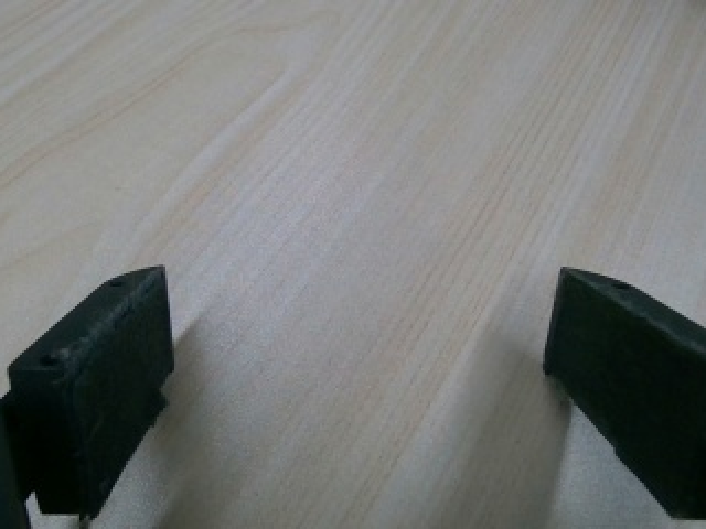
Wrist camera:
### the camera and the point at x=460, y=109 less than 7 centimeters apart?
No.

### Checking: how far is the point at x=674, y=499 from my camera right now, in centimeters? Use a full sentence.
The estimated depth of the point at x=674, y=499 from the camera is 6.9 centimeters.

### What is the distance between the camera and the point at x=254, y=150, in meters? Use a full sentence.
The point at x=254, y=150 is at a depth of 0.131 meters.

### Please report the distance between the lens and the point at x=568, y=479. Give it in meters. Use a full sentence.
The point at x=568, y=479 is at a depth of 0.098 meters.

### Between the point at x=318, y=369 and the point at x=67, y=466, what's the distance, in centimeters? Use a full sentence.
The estimated distance from the point at x=67, y=466 to the point at x=318, y=369 is 5.3 centimeters.

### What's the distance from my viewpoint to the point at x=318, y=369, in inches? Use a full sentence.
The estimated depth of the point at x=318, y=369 from the camera is 4.1 inches.

